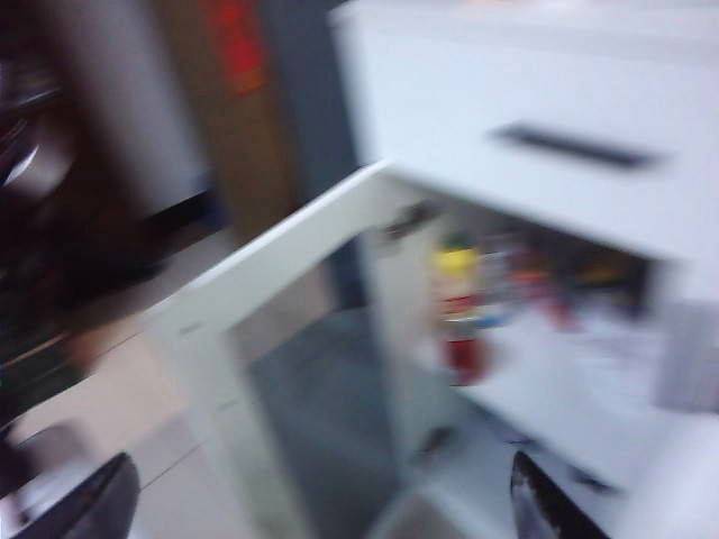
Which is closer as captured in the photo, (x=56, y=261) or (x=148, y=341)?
(x=56, y=261)

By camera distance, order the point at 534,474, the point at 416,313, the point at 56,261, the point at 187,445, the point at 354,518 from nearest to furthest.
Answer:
1. the point at 534,474
2. the point at 56,261
3. the point at 416,313
4. the point at 354,518
5. the point at 187,445

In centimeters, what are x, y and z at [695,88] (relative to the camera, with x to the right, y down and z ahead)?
(24.7, -13.4, 38.3)

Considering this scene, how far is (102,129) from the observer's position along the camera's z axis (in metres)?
1.97

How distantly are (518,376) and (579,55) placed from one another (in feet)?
1.92

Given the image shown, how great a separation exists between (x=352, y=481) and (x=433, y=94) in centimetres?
83.1

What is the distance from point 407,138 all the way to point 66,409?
5.059 ft

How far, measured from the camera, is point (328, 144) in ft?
4.72

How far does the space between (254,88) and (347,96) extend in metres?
0.74

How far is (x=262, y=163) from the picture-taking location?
2.08 metres

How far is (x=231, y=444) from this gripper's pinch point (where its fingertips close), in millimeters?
594

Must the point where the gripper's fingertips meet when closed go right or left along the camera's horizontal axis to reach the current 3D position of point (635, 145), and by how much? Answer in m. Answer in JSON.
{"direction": "right", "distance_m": 0.239}

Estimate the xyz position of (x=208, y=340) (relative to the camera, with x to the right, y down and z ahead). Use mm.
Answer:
(-172, 80, 560)

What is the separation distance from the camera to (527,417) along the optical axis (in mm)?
816

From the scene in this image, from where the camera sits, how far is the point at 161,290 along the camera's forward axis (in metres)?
2.07

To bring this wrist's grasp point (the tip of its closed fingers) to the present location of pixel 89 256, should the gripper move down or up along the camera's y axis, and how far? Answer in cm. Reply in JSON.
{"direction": "up", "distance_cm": 4.5}

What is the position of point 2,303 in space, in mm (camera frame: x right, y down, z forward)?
(-230, 23, 324)

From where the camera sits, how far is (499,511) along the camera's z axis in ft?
3.65

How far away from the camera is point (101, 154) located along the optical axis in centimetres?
196.1

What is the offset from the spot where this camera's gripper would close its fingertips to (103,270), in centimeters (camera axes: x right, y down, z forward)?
(-18.2, -3.6, 27.8)

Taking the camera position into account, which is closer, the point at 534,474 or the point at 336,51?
the point at 534,474

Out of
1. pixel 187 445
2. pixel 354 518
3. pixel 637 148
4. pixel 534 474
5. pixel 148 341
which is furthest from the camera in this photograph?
pixel 148 341

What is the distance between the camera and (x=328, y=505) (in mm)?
1044

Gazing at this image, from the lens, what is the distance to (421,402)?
103.6cm

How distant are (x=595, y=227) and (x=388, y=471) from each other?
33.49 inches

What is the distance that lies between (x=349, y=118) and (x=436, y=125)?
0.81m

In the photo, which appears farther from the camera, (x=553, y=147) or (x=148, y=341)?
(x=148, y=341)
